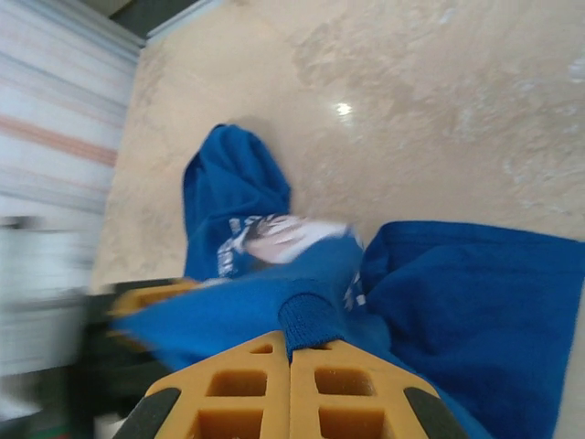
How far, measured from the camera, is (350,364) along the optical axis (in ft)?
0.237

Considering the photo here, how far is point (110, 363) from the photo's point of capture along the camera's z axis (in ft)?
0.559

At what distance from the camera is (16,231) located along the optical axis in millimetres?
137

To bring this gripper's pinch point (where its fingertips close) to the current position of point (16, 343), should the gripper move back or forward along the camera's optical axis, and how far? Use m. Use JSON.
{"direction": "forward", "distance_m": 0.050}

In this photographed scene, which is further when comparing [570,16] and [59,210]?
[59,210]

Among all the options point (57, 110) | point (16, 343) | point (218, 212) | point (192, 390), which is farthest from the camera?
point (57, 110)

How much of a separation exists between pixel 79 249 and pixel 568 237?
0.787 meters

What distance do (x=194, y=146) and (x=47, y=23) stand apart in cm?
42.7

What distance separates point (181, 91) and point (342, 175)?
14.77 inches

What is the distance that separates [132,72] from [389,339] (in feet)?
2.575

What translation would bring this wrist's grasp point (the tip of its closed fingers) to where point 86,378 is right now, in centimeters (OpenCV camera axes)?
(-9.7, 4.2, 7.4)

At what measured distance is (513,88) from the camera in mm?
265

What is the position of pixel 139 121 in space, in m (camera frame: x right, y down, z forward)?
(-0.287, -0.182, 0.681)

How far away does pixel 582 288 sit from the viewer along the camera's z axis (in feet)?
0.717

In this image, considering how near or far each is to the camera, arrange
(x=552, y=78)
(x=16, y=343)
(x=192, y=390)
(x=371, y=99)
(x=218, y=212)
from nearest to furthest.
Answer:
(x=192, y=390) → (x=16, y=343) → (x=552, y=78) → (x=371, y=99) → (x=218, y=212)

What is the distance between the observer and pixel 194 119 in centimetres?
54.9

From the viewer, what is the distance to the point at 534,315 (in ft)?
0.749

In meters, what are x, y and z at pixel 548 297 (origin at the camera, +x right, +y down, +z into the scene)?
(0.164, 0.051, 0.226)

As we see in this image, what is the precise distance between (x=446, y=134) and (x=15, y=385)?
31.6cm

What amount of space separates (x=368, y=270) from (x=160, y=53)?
60.8 centimetres

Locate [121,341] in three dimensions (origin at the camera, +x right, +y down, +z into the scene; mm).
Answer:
(-84, 62, 177)

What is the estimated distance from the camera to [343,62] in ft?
1.239

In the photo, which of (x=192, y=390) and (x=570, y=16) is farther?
(x=570, y=16)

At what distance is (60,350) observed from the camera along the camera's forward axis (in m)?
0.165

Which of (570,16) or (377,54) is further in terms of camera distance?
(377,54)

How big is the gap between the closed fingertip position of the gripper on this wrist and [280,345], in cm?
1.3

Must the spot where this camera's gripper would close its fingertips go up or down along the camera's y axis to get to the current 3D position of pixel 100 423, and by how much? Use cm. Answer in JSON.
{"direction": "down", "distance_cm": 6.5}
